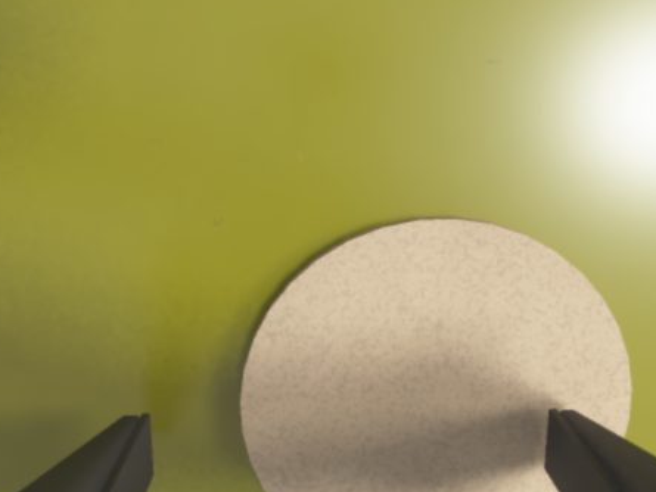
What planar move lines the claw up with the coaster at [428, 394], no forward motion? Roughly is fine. Right 20 mm, up 11 mm.
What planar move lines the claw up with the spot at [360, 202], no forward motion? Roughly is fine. Right 2 mm, up 61 mm.
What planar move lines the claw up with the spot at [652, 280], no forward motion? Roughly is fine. Right 77 mm, up 41 mm.
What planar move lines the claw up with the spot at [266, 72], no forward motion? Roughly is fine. Left 20 mm, up 91 mm.
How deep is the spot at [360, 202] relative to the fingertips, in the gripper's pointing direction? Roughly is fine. 7 mm.
